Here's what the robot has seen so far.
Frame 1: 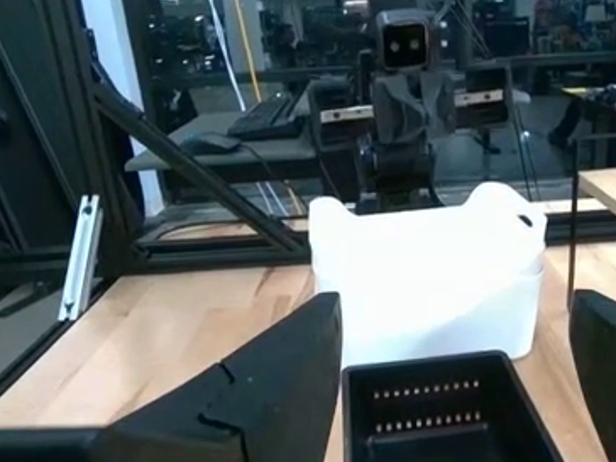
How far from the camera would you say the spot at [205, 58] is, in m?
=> 3.58
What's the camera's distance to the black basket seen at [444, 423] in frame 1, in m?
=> 0.38
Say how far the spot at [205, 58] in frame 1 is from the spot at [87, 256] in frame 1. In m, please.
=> 3.11
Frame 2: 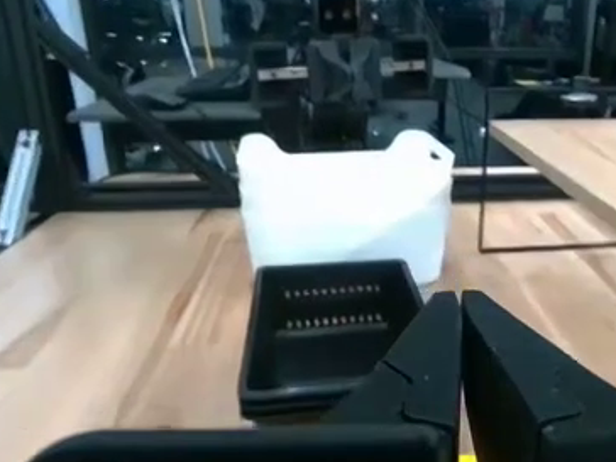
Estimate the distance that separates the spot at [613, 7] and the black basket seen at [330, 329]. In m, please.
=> 2.30
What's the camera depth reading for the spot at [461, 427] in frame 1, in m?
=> 0.37
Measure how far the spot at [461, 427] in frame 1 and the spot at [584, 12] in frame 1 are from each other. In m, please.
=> 3.50
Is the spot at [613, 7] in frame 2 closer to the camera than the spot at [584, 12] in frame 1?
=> yes
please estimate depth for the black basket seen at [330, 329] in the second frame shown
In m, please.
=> 0.43
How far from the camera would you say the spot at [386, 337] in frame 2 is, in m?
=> 0.42
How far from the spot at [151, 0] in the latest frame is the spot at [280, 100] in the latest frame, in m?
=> 3.34
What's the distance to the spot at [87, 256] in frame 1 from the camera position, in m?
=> 0.70
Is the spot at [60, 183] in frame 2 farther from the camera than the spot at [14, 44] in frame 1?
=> no
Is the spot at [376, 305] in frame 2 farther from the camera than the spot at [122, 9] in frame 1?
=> no
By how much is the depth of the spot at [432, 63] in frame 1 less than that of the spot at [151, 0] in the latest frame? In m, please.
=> 3.00
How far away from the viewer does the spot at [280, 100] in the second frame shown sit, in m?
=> 0.56
